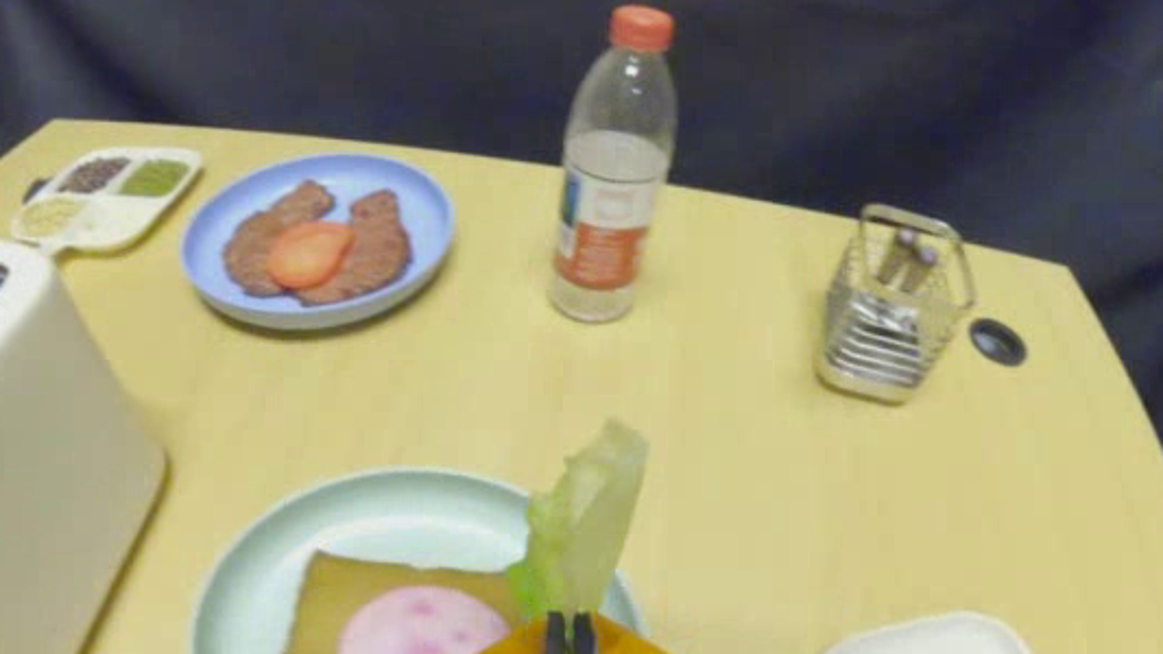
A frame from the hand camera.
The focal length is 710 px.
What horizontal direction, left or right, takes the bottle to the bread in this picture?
Left.

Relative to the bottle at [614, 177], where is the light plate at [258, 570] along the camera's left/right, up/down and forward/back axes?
17.2 centimeters left, 23.0 centimeters down, 10.5 centimeters back.

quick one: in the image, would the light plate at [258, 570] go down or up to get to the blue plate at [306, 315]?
Up.

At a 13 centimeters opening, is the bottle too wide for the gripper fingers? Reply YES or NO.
NO.

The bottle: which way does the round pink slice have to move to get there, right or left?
Right.

